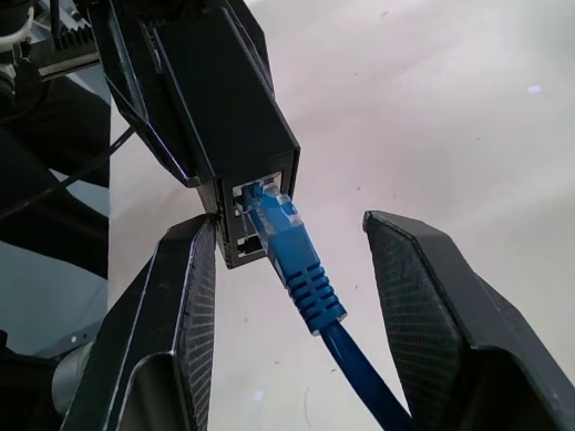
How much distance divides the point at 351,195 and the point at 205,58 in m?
0.159

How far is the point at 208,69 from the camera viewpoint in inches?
3.86

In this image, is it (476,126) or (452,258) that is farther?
(476,126)

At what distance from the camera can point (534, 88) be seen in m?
0.241

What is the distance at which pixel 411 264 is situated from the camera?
0.080 metres

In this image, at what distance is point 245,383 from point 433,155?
0.154 meters

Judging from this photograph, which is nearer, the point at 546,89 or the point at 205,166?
the point at 205,166

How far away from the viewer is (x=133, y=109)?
0.105 meters

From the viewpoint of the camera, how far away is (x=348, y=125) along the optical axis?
0.274 metres

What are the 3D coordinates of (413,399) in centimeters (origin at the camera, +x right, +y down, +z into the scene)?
(2.2, 3.3, 7.9)

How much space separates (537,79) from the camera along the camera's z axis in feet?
0.796

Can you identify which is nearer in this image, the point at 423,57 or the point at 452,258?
the point at 452,258

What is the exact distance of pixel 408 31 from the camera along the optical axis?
29.7 cm

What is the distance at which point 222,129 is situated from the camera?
0.308 feet

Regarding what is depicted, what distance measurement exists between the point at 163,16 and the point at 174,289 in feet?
0.275

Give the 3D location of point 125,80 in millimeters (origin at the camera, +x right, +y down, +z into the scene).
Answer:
(-42, -35, 108)

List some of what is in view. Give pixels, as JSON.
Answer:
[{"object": "blue Ethernet cable", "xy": [303, 274]}]

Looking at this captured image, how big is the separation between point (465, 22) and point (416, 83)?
5.4cm
